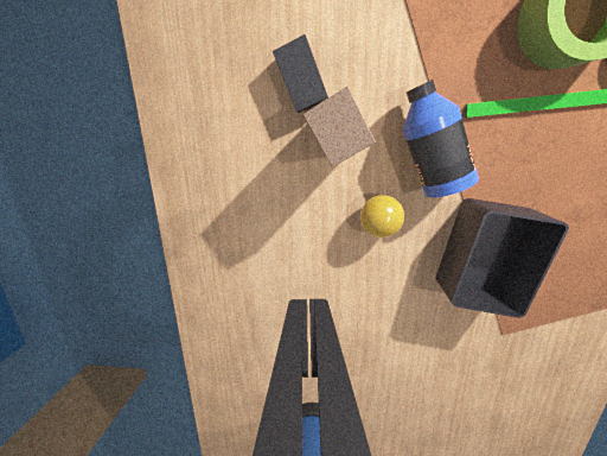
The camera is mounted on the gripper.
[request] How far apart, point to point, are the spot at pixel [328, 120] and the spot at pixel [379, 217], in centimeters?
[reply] 14 centimetres.
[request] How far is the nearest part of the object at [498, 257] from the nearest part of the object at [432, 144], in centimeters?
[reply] 3 centimetres.
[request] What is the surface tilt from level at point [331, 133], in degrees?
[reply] 0°.
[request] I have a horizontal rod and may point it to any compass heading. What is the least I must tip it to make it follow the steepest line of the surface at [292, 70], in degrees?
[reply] 0°.
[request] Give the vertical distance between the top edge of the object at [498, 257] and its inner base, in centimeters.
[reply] 6 centimetres.
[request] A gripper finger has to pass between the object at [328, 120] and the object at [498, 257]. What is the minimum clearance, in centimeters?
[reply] 16 centimetres.
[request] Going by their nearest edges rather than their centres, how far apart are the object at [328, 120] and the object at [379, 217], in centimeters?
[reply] 7 centimetres.
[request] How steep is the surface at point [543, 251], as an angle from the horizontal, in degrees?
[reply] 90°.
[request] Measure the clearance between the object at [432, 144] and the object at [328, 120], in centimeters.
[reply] 4 centimetres.
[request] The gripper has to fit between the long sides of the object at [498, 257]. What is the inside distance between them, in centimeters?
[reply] 9 centimetres.
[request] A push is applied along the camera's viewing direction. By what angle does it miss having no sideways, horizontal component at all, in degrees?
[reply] 20°.
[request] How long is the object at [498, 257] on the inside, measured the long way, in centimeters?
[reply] 13 centimetres.
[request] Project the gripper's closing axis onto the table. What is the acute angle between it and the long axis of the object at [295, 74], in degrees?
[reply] 68°.
